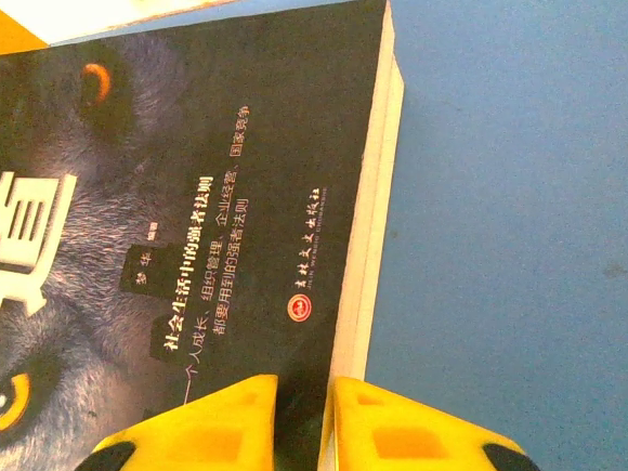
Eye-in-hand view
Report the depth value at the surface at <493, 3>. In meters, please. 0.131 m
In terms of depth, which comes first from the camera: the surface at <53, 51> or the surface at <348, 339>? The surface at <348, 339>
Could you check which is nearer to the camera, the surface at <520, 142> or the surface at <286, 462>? The surface at <286, 462>
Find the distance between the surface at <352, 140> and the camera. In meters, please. 0.097 m
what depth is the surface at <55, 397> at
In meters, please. 0.116 m
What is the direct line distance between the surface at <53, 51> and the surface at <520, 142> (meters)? 0.165 m
